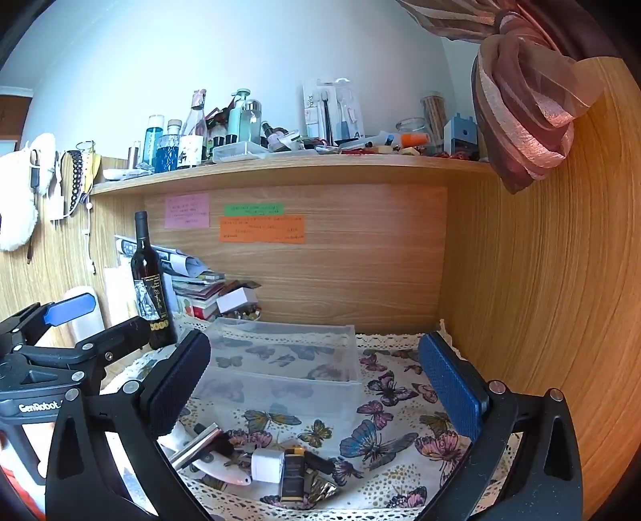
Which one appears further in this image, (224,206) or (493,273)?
(224,206)

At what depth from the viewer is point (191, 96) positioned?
1.623ft

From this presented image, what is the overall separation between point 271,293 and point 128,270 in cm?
35.2

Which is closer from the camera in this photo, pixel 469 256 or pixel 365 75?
pixel 469 256

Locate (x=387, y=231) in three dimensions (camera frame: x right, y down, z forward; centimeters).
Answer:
(15.6, -7.4, 50.9)

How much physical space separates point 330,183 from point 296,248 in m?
0.159

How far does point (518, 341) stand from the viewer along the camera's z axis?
0.709 ft

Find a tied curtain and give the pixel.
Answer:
[521, 100]

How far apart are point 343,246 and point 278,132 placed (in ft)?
0.901

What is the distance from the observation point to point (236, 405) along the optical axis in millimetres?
304

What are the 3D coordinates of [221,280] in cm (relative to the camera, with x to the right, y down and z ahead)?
(-21.1, 3.3, 53.5)

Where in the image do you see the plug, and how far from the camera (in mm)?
(267, 465), 183 mm

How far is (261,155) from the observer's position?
0.979 feet

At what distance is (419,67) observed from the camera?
42.3cm

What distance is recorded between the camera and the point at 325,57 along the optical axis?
0.448 meters

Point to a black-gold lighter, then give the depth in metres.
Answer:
(293, 473), 0.192 metres

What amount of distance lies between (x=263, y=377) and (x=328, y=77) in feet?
1.841

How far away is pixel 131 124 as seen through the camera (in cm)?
52.6

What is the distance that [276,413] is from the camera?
300 millimetres

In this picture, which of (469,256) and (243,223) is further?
(243,223)
